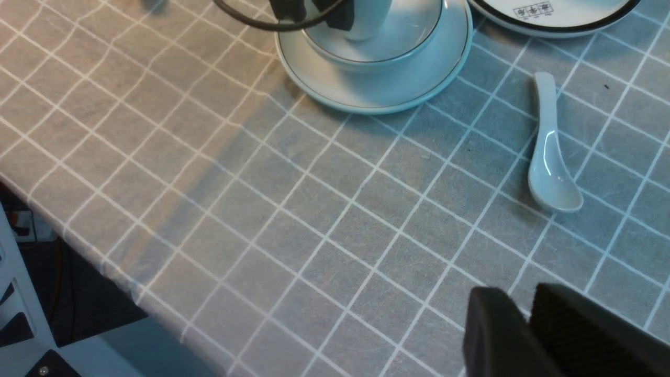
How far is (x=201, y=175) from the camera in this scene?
0.422 metres

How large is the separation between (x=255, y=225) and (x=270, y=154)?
0.067 meters

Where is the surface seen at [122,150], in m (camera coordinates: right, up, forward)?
(-0.201, 0.043, 0.434)

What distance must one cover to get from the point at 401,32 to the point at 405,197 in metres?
0.140

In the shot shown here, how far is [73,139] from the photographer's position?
0.439 meters

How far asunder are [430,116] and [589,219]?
0.159 metres

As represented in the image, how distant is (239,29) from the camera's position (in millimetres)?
474

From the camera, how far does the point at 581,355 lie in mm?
98

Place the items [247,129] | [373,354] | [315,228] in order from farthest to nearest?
[247,129]
[315,228]
[373,354]

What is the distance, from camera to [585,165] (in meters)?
0.412

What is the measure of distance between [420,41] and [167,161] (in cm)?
24.6

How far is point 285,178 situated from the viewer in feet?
1.372

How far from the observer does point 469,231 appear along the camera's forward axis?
0.395 m

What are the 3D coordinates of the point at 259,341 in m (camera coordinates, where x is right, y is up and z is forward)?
(-0.066, -0.113, 0.372)

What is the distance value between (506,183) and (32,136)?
432mm

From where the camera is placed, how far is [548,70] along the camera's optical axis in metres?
0.445

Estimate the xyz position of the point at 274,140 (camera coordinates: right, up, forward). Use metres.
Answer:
(-0.063, 0.051, 0.431)

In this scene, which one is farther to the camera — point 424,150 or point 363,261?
point 424,150

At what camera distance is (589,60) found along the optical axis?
0.447m

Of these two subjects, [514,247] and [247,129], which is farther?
[247,129]

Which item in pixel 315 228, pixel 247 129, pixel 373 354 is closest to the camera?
pixel 373 354

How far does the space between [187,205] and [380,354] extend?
0.675 feet

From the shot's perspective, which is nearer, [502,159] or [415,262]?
[415,262]
